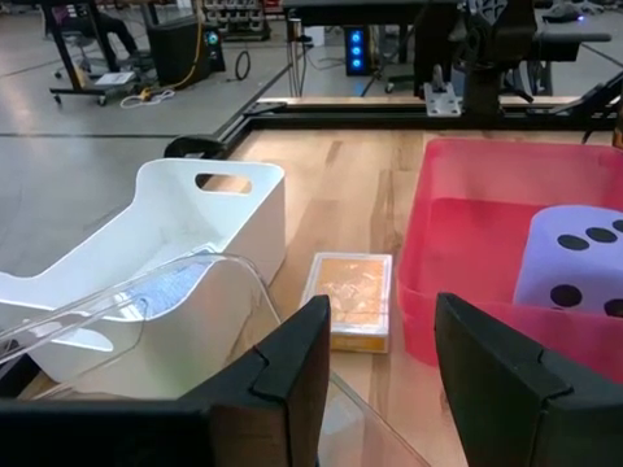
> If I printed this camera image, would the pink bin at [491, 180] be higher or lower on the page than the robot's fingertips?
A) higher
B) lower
A
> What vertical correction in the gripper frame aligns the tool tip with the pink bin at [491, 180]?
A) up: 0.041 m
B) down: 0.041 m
B
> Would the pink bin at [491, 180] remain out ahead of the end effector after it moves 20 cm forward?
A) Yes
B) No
A
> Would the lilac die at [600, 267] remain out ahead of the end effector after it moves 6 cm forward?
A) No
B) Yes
B
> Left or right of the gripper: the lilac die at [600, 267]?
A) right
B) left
A
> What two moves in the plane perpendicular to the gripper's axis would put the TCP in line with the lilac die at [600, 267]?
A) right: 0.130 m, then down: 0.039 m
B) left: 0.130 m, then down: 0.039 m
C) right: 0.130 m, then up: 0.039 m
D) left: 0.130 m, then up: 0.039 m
A
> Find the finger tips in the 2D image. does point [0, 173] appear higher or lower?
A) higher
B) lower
A
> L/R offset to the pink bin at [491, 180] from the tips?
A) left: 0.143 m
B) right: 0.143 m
B
